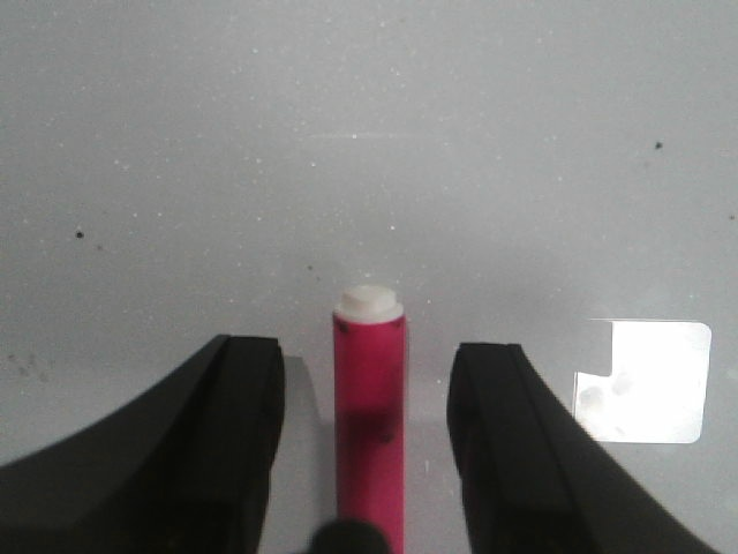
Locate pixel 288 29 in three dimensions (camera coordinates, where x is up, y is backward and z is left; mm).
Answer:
(48, -123, 18)

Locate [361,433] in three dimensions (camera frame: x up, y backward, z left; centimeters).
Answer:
(-3.8, -11.7, 0.2)

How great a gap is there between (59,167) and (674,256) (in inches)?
5.48

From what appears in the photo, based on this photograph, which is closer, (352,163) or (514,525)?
(514,525)

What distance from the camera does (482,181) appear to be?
12.5 cm

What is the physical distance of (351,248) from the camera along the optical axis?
5.06 inches

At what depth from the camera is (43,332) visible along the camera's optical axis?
13.6cm

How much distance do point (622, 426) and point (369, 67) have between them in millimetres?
99

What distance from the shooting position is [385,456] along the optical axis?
0.388 feet

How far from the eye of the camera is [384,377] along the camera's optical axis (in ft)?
0.379

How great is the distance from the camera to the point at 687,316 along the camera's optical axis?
0.127 metres

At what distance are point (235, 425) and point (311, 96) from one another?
7.2 centimetres

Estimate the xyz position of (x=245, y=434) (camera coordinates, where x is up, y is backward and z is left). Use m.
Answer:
(-0.027, -0.084, 0.018)

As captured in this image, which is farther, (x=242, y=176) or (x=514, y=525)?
(x=242, y=176)

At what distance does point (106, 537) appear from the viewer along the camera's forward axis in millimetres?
64

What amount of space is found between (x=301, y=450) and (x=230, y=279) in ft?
0.145

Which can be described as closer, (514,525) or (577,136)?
(514,525)

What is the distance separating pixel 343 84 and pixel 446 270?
0.047 m

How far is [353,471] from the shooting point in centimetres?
11.9

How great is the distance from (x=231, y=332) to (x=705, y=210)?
0.358 ft

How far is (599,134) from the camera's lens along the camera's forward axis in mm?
122
